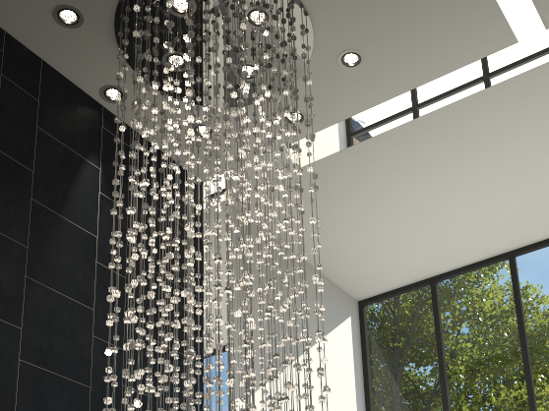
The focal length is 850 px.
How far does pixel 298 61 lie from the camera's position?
6378mm

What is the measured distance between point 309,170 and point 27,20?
2.13 metres

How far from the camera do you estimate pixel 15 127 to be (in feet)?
19.3

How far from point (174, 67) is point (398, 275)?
147 inches

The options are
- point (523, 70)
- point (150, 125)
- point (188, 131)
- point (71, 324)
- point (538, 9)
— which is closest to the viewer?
point (188, 131)

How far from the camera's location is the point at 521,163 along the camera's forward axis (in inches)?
289

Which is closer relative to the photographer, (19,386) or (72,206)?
(19,386)

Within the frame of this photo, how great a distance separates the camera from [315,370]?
26.2ft

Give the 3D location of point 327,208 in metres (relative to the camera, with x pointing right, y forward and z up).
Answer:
(0.47, 7.85, -0.03)

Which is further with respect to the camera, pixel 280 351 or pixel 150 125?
pixel 280 351

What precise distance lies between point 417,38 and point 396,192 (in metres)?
1.75

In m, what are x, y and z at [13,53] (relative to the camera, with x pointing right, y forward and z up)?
(-1.67, 6.16, 0.92)

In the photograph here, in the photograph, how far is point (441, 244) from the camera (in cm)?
836

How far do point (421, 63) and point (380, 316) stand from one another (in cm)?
341

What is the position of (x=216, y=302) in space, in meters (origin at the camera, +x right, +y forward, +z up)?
(-0.34, 5.01, -0.55)

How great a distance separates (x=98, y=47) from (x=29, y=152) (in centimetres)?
90

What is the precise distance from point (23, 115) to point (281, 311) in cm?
237

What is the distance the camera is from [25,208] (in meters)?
5.67

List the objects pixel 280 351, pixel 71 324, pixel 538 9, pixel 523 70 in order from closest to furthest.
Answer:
1. pixel 71 324
2. pixel 538 9
3. pixel 523 70
4. pixel 280 351

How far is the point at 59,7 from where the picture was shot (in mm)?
6020

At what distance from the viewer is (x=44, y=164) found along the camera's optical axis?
5.99m

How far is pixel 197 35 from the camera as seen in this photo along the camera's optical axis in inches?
244
